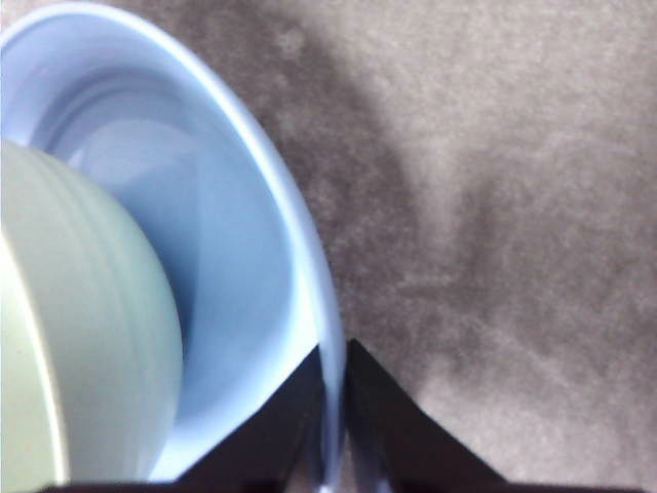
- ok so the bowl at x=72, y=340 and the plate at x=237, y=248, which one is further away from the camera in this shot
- The plate
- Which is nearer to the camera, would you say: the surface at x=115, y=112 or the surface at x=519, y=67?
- The surface at x=519, y=67
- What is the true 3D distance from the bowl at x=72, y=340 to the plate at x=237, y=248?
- 50 mm
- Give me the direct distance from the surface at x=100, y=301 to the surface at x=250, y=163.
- 50 mm
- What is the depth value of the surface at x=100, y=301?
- 108 mm
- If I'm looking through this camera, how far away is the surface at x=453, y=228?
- 114 mm
